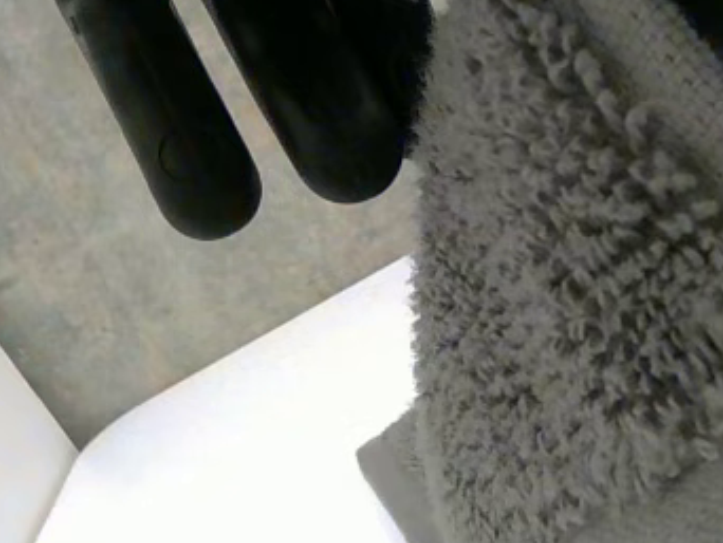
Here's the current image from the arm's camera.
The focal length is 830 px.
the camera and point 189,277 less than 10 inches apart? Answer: Nope.
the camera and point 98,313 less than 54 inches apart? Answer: Yep.
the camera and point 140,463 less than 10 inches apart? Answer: Nope.
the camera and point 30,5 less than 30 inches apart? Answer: Yep.
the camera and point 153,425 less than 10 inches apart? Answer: Nope.
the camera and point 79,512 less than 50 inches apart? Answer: Yep.
